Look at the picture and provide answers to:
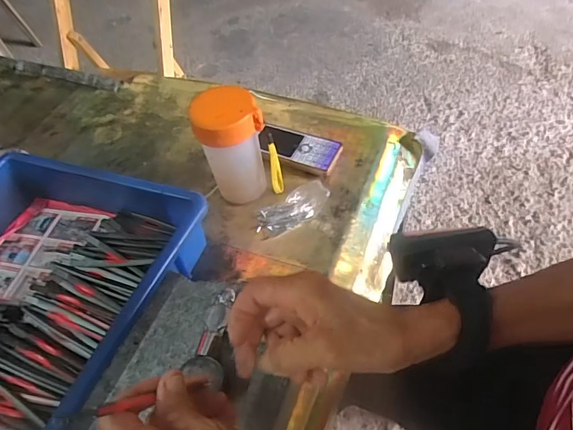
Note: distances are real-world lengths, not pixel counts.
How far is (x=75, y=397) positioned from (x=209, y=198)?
26.9 centimetres

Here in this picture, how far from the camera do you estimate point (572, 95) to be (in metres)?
1.349

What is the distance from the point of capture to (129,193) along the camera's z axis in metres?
0.480

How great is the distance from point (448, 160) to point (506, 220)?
25.2 centimetres

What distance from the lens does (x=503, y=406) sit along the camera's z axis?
42.8cm

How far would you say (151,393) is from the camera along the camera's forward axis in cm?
25.5

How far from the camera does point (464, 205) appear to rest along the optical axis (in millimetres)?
1143

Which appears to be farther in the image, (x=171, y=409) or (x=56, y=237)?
(x=56, y=237)

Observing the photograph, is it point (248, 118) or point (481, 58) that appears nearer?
point (248, 118)

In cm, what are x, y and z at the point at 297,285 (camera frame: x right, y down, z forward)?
(0.7, 4.4, 26.6)

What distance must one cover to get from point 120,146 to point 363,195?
0.354m

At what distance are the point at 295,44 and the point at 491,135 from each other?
0.864m

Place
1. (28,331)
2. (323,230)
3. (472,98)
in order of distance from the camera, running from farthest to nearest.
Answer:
(472,98) → (323,230) → (28,331)

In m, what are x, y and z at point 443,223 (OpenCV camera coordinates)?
(0.407, 0.022, 1.111)

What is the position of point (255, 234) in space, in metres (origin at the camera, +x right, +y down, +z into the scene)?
(-0.036, 0.023, 0.500)

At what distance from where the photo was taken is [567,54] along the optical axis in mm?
1475

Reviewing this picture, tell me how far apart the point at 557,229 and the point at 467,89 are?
58.9 centimetres

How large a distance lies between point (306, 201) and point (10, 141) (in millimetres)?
469

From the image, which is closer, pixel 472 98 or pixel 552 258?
pixel 552 258

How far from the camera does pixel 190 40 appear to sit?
1.788 meters

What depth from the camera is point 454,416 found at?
43.8 cm

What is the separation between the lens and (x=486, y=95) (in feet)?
4.592

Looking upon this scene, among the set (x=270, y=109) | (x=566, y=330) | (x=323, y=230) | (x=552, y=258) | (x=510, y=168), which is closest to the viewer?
(x=566, y=330)
